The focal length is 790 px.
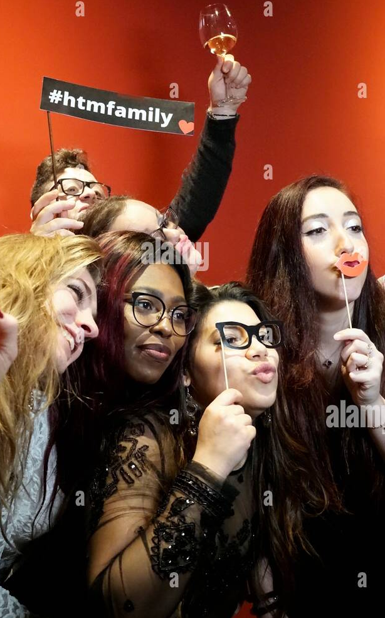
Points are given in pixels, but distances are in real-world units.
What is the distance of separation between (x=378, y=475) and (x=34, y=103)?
1916mm

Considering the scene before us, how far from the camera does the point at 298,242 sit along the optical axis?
2151mm

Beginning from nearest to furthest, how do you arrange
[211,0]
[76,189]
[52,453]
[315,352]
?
[52,453], [315,352], [76,189], [211,0]

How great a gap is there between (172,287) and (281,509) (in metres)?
0.60

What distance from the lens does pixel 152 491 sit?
1548 millimetres

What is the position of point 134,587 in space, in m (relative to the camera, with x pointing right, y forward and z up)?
(-0.11, 1.44, -0.50)

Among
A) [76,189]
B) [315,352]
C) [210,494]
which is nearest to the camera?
[210,494]

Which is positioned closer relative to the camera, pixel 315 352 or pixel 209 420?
pixel 209 420

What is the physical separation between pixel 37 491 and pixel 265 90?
2.23m

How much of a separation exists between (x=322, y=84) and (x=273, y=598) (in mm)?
2252

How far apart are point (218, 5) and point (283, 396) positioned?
120 centimetres

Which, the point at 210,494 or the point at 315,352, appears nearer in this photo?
the point at 210,494

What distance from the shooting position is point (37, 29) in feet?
9.98

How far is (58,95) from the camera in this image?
2.32 m

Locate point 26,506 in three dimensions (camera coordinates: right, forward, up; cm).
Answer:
(-35, 166, -41)

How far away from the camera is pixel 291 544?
6.26ft

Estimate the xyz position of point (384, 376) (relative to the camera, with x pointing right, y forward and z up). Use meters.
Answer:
(0.52, 2.13, -0.18)

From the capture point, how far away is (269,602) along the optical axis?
1984 millimetres

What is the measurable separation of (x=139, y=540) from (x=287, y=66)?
2469 millimetres

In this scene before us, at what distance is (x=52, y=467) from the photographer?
1.74 metres

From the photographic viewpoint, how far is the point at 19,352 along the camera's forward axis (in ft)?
4.96

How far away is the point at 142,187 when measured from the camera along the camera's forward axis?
3187 millimetres

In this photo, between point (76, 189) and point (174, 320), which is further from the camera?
point (76, 189)
